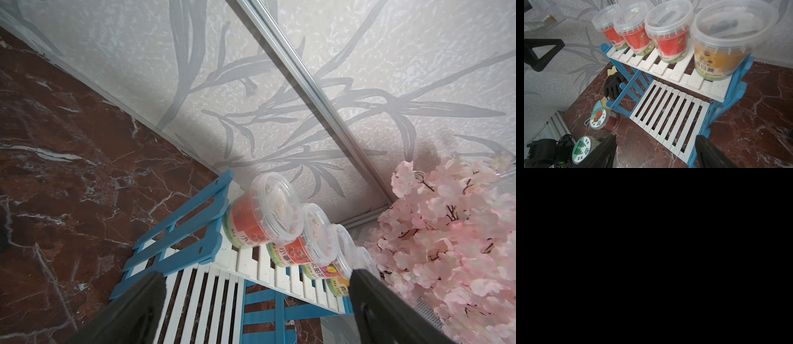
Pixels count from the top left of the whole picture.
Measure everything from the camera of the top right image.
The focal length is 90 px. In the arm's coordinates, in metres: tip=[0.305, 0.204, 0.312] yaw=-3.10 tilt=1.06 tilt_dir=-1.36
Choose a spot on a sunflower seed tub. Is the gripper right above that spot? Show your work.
Sunflower seed tub: pixel (728, 43)
Spot straight below the gripper: (679, 147)
Gap right in the image ≈ 0.075 m
Gap up in the image ≈ 0.063 m
Image right, in the arm's axes = (cos(yaw), sin(yaw)) = (cos(-3.10), sin(-3.10)) = (-0.999, -0.042)
Image up, in the arm's axes = (-sin(yaw), cos(yaw)) = (0.042, -0.999)
Move = gap right × image right + gap up × image up = 0.075 × (-0.999, -0.042) + 0.063 × (0.042, -0.999) = (-0.072, -0.066) m
Goal = tip + move = (0.305, 0.204) + (-0.072, -0.066) = (0.233, 0.138) m
Distance to move = √((-0.072)² + (-0.066)²) = 0.098 m
Lined up (within 0.02 m)? 0.098 ≥ 0.02, so no
